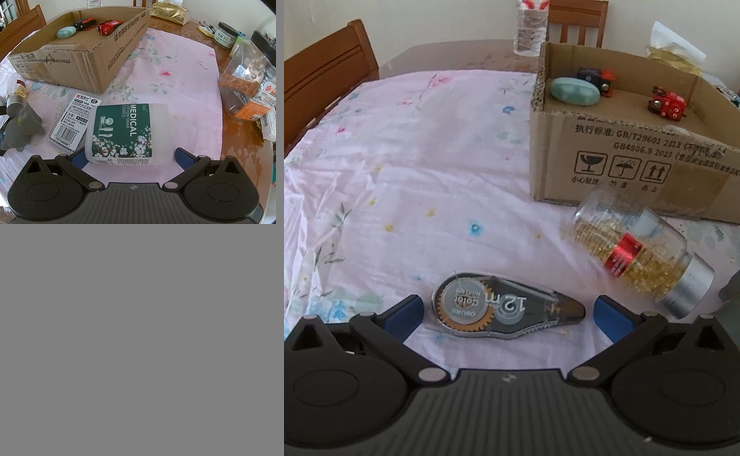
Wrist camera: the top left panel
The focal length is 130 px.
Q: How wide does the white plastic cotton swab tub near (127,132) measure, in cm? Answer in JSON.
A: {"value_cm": 8.2}
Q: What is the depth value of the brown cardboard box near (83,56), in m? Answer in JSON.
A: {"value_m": 0.121}
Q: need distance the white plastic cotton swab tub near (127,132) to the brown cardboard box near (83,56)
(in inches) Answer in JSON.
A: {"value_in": 3.7}
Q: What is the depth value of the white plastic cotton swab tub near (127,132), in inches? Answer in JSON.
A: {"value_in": 4.6}
